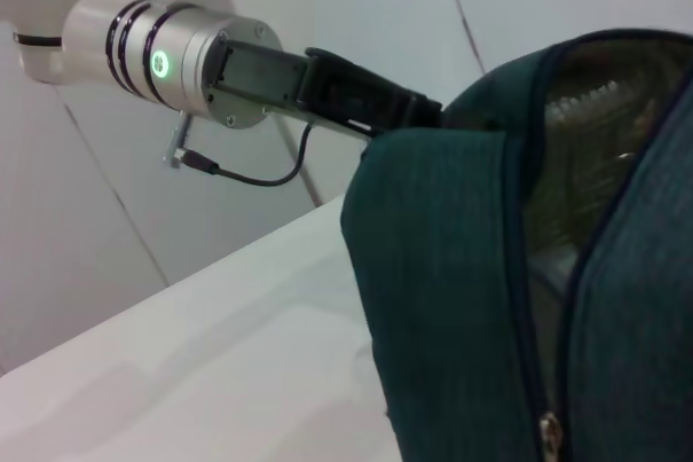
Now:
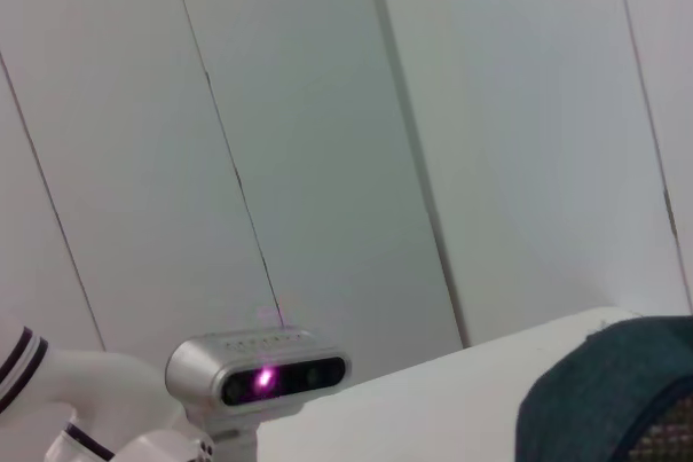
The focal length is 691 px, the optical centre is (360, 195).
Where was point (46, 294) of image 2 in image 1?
out of view
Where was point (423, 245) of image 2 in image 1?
[276, 152]
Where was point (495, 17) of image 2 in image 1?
out of view
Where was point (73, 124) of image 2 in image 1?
out of view
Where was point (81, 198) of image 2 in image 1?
out of view
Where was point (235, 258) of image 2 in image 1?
[86, 198]
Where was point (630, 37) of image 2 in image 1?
out of view
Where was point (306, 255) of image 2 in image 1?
[161, 182]
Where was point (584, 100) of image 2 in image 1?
out of view
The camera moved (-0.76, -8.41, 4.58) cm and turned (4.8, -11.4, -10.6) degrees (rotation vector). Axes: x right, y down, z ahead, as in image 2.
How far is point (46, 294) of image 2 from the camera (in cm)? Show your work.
Match in image 1: out of view, so can't triangulate
Depth ≈ 150.0 cm
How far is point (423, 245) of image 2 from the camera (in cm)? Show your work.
Match in image 1: (276, 152)
Lens distortion: small
Corrected for the turn = (276, 152) rotated by (-4.8, 11.4, 10.6) degrees = (417, 208)
Disparity in y = 208 - 245 = -37 px
Pixels from centre = 208 - 195 = 13 px
Depth = (focal length · move down - pixels from centre · move ahead) / disparity = (691 · (-8.41) - 13 · 4.58) / (-37) = (-5811.31 - 59.54) / (-37) = -5870.85 / (-37) = 158.7 cm
